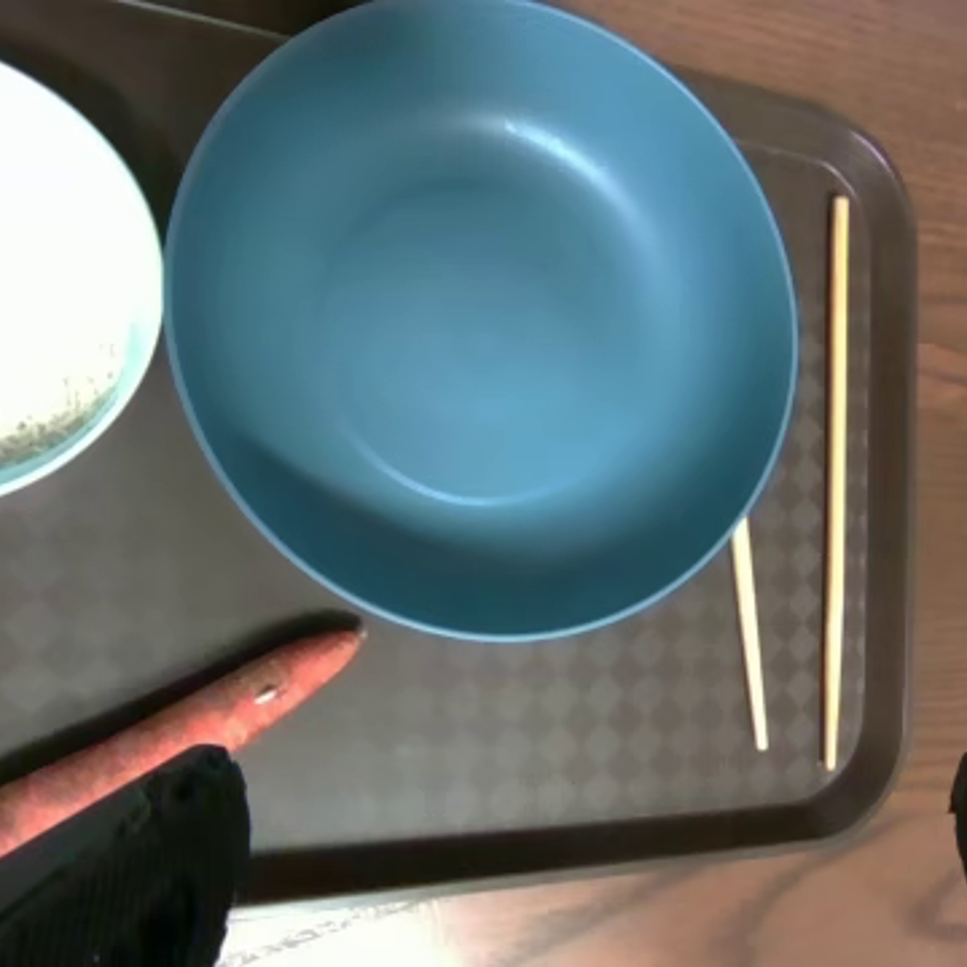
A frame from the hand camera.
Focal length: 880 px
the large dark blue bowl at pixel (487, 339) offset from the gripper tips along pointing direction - 23 cm
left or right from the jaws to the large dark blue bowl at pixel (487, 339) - Left
